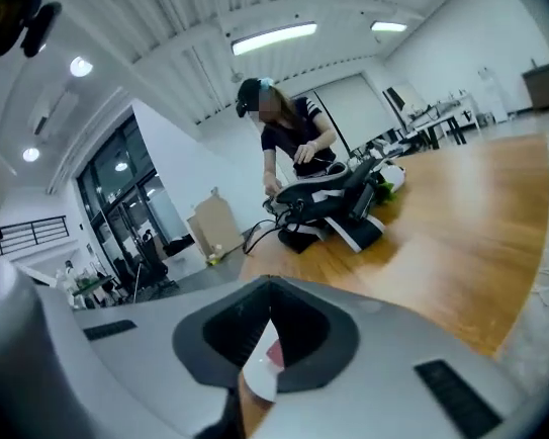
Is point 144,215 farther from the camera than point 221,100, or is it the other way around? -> point 144,215
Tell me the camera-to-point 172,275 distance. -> 9.8 feet
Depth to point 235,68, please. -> 5.8 feet
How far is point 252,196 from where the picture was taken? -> 10.7 feet
